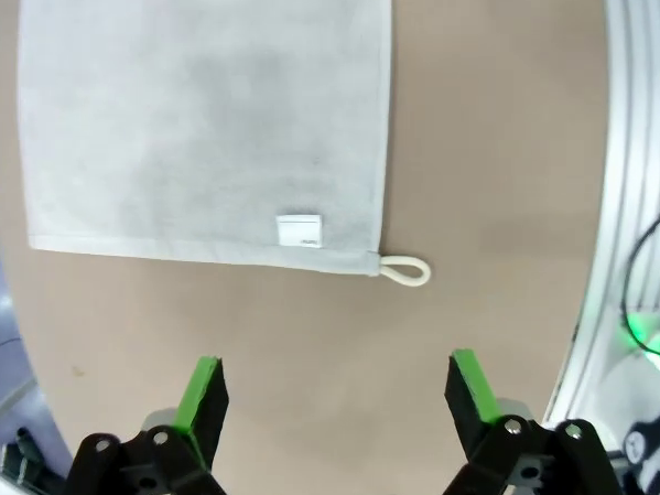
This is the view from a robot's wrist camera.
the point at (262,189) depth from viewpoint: 11.1 inches.
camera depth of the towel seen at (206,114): 10.7 inches.
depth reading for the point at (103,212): 12.3 inches.
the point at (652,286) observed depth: 14.9 inches.
